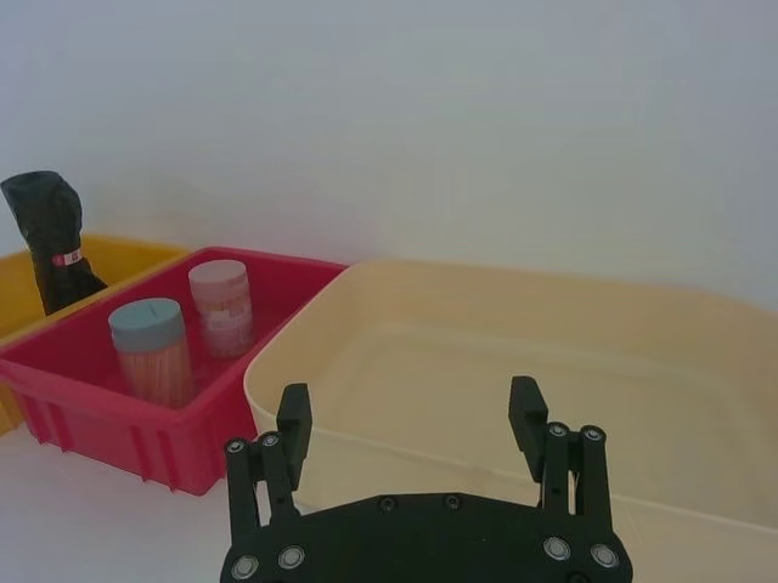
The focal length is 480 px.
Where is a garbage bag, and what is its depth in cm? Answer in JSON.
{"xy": [44, 203], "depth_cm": 40.2}
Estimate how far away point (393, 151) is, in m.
0.430
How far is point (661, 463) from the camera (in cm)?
32.8
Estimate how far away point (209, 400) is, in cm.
28.3
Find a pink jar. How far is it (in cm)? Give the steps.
Pixel: (216, 282)
Edge pixels: (215, 260), (231, 356)
Size in the image = √((231 - 215)² + (356 - 260)²) = 97 px
True size ≈ 8.9 cm
Distance = focal length · true size / size in the image = 480 · 8.9 / 97 = 44.0 cm
